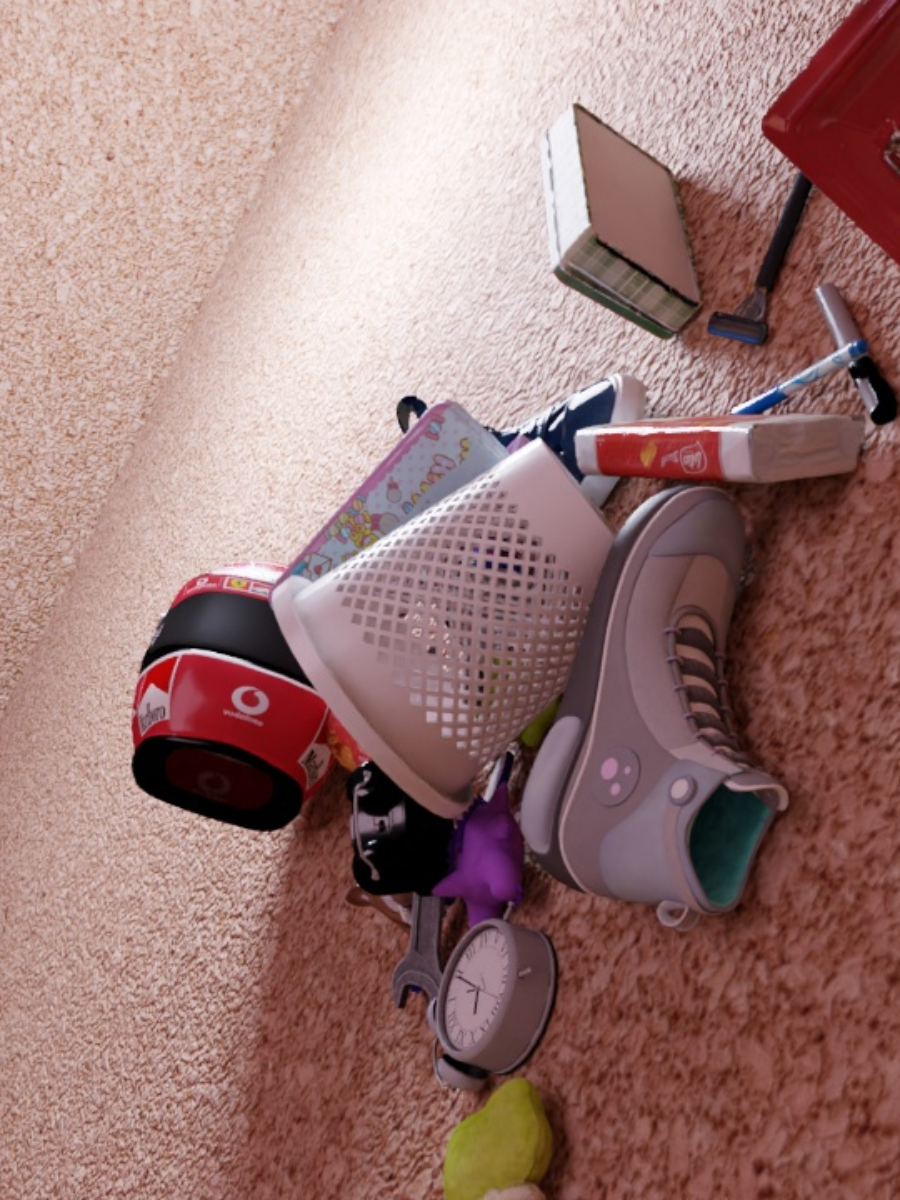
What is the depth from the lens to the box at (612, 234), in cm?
118.1
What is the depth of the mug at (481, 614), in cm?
119.2
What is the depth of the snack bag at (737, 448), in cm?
96.8
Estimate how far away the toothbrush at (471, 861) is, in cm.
110.2
